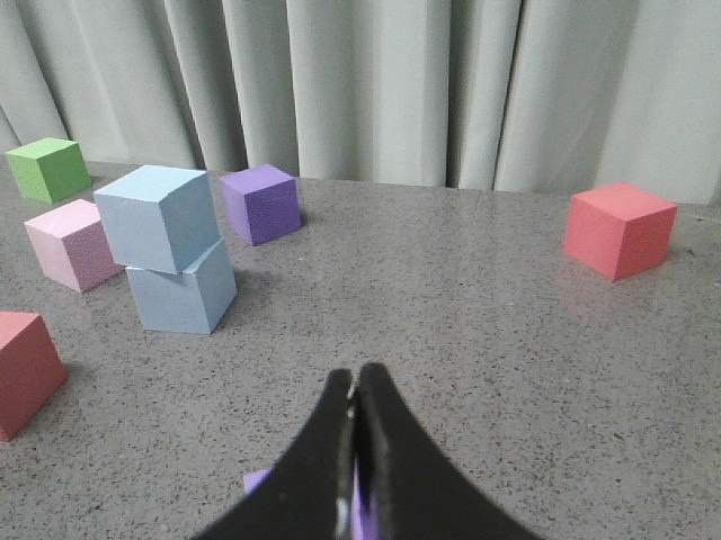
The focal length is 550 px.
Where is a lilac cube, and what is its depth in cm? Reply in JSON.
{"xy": [259, 194], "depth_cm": 56.0}
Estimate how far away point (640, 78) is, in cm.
60.0
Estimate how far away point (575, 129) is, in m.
0.638
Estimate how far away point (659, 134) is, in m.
0.613
